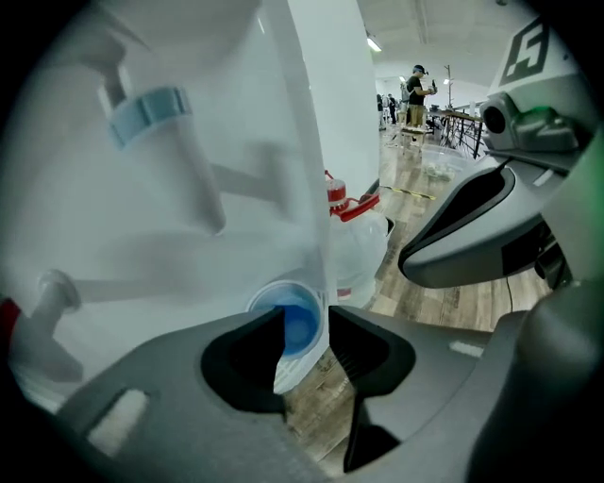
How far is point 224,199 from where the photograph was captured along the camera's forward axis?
82mm

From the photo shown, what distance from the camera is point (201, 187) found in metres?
0.069

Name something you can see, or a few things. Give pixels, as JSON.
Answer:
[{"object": "tall white plastic water dispenser", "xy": [321, 114]}, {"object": "white tap", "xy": [149, 114]}]

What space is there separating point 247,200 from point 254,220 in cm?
1.7

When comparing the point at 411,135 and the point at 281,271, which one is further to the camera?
the point at 411,135

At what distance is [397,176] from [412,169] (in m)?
0.365

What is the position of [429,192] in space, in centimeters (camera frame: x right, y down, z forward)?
(117.4, -43.8, 105.1)

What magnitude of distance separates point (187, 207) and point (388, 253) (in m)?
0.855

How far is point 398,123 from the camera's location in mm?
1938

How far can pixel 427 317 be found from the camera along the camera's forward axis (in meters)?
0.470

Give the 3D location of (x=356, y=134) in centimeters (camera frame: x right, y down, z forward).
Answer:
(27.2, -55.7, 63.1)

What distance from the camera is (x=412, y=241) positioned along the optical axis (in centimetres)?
8.4

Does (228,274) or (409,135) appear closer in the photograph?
(228,274)

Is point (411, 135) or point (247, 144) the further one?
point (411, 135)

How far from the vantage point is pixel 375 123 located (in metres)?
0.787

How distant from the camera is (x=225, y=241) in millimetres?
93

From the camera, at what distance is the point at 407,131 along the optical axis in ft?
6.099

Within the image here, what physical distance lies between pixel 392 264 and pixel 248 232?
77.7cm
